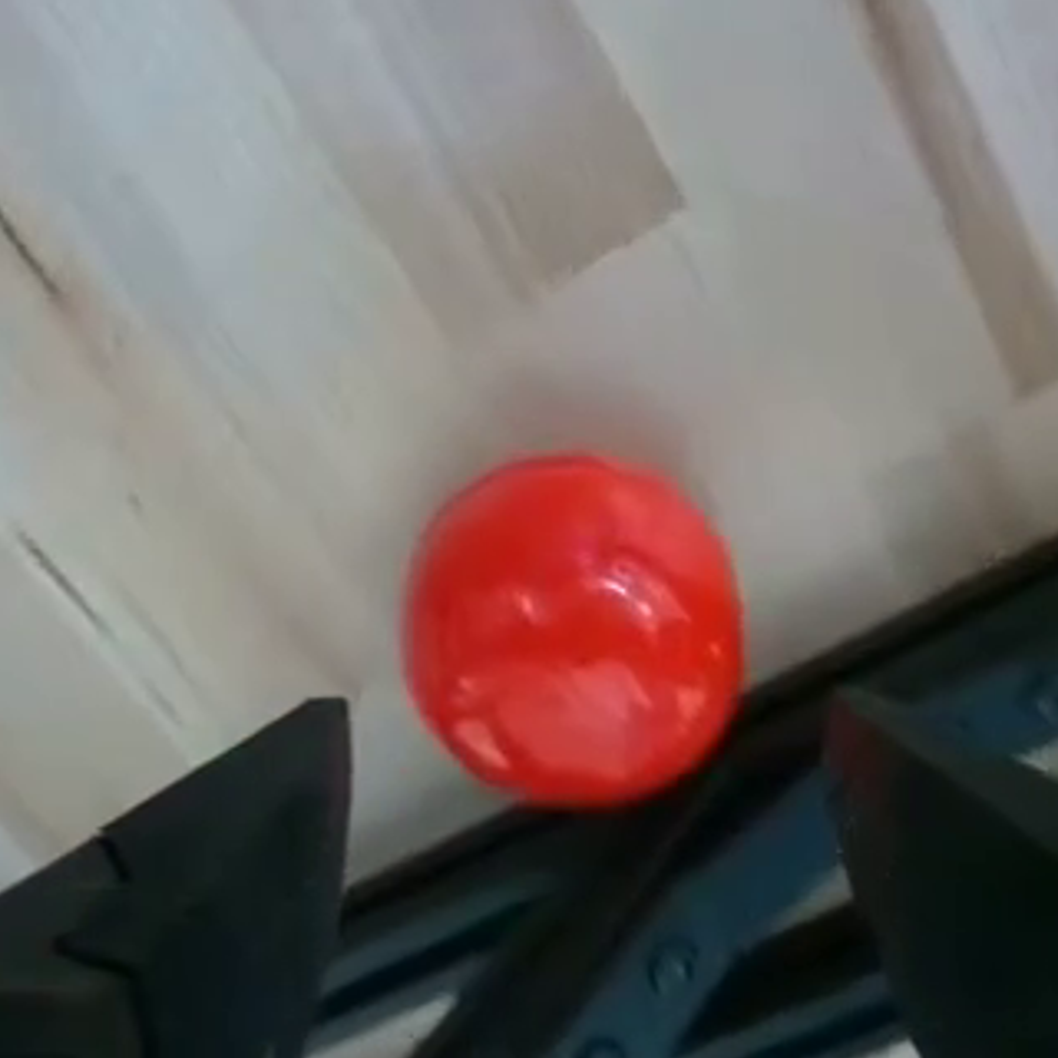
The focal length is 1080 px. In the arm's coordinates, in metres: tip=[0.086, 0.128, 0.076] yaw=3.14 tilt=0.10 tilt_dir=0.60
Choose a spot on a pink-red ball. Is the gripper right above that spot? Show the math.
Pink-red ball: at (576, 629)
Spot straight below the gripper: (618, 582)
Error right in the picture ~ -0.006 m
Error up in the picture ~ -0.007 m
Picture right, in the arm's axes = (cos(yaw), sin(yaw)) = (cos(3.14), sin(3.14)) = (-1.000, 0.002)
Picture up, in the arm's axes = (-sin(yaw), cos(yaw)) = (-0.002, -1.000)
Move = error right * picture right + error up * picture up = -0.006 * (-1.000, 0.002) + (-0.007) * (-0.002, -1.000) = (0.006, 0.007) m
Target = tip + move = (0.086, 0.128) + (0.006, 0.007) = (0.092, 0.135) m
Length of the move = sqrt(0.006**2 + 0.007**2) = 0.009 m
Lined up (within 0.02 m)? 0.009 < 0.02, so yes
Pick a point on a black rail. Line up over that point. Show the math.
Black rail: at (1056, 603)
Spot straight below the gripper: (618, 582)
Error right in the picture ~ 0.068 m
Error up in the picture ~ -0.011 m
Picture right, in the arm's axes = (cos(yaw), sin(yaw)) = (cos(3.14), sin(3.14)) = (-1.000, 0.002)
Picture up, in the arm's axes = (-sin(yaw), cos(yaw)) = (-0.002, -1.000)
Move = error right * picture right + error up * picture up = 0.068 * (-1.000, 0.002) + (-0.011) * (-0.002, -1.000) = (-0.068, 0.011) m
Target = tip + move = (0.086, 0.128) + (-0.068, 0.011) = (0.018, 0.139) m
Length of the move = sqrt((-0.068)**2 + 0.011**2) = 0.069 m
Lined up before the move (within 0.02 m)? 0.069 >= 0.02, so no
